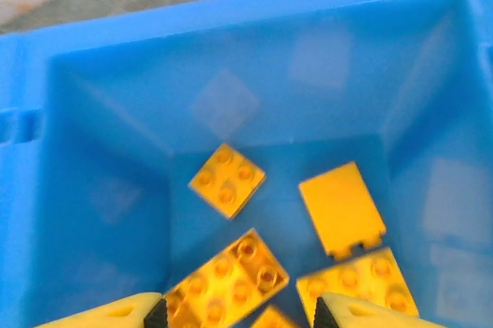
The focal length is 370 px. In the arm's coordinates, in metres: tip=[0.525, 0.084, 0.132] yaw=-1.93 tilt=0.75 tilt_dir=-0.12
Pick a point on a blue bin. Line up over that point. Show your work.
Blue bin: pixel (77, 130)
Going straight down, the gripper lands at: (279, 291)
Gap right in the picture ≈ -0.065 m
Gap up in the picture ≈ 0.059 m
Picture right, in the arm's axes = (cos(yaw), sin(yaw)) = (cos(-1.93), sin(-1.93)) = (-0.352, -0.936)
Picture up, in the arm's axes = (-sin(yaw), cos(yaw)) = (0.936, -0.352)
Move = gap right * picture right + gap up * picture up = -0.065 * (-0.352, -0.936) + 0.059 * (0.936, -0.352) = (0.078, 0.040) m
Target = tip + move = (0.525, 0.084) + (0.078, 0.040) = (0.603, 0.124) m
Distance to move = sqrt(0.078^2 + 0.040^2) = 0.088 m
Lined up before the move (within 0.02 m)? 0.088 >= 0.02, so no
